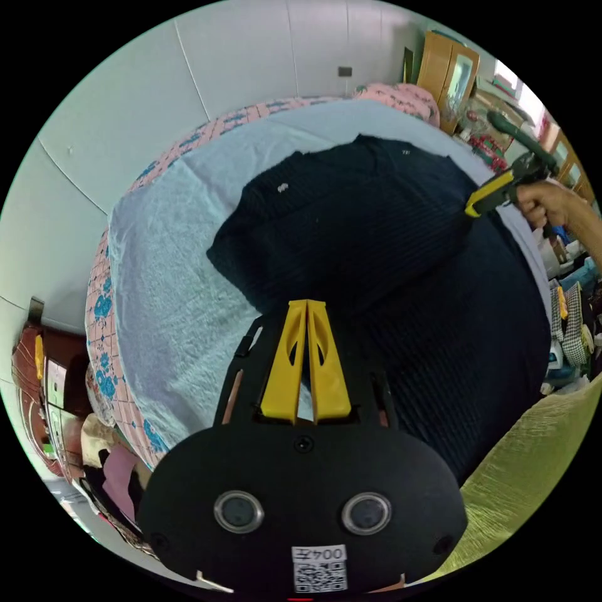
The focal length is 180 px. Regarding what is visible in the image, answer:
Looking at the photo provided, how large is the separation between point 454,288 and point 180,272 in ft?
1.30

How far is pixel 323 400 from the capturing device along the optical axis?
0.212 feet

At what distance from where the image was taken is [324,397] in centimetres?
6.5

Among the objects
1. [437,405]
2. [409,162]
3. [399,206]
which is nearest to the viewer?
[437,405]

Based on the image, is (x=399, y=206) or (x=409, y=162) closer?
(x=399, y=206)

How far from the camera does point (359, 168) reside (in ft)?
0.84

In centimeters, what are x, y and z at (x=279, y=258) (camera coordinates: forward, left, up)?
(19.9, 2.6, 5.4)

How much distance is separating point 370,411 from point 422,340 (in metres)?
0.16

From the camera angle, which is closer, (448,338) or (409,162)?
(448,338)

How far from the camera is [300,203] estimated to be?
232 millimetres

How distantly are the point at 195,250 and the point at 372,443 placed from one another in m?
0.29

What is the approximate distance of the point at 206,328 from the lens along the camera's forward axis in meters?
0.20

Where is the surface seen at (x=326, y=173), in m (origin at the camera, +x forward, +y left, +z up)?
(0.252, -0.040, 0.225)

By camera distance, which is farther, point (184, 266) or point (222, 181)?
point (222, 181)

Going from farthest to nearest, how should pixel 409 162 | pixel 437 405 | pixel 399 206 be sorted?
pixel 409 162 > pixel 399 206 > pixel 437 405

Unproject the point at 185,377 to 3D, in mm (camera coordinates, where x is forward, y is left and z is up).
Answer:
(183, 148, -90)

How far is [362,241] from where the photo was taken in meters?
0.20

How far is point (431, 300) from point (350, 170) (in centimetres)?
25.4

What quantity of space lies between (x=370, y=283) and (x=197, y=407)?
25.4 centimetres

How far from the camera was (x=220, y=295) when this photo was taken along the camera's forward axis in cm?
21.2

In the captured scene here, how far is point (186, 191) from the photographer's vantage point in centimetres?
27.5

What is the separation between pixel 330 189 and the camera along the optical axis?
0.780 feet

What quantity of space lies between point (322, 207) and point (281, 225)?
0.06 metres
